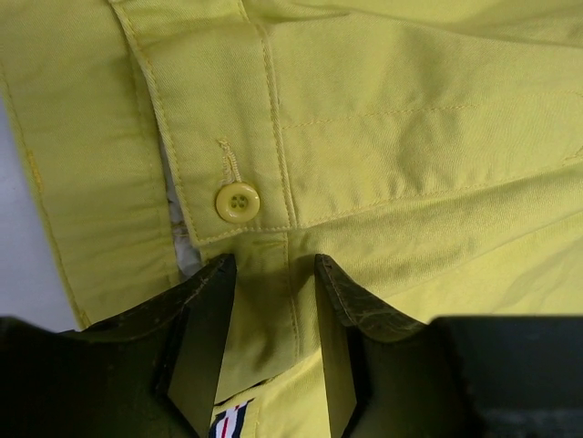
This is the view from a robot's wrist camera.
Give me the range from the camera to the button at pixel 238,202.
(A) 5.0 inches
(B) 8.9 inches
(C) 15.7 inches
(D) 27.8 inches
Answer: A
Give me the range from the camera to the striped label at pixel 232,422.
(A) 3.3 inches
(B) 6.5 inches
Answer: B
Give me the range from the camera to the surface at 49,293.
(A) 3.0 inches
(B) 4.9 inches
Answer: B
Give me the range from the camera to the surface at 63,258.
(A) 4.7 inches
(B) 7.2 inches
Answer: A
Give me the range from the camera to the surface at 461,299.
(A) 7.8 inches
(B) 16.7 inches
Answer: A
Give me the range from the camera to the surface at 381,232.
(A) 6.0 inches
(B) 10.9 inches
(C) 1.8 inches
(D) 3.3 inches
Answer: A
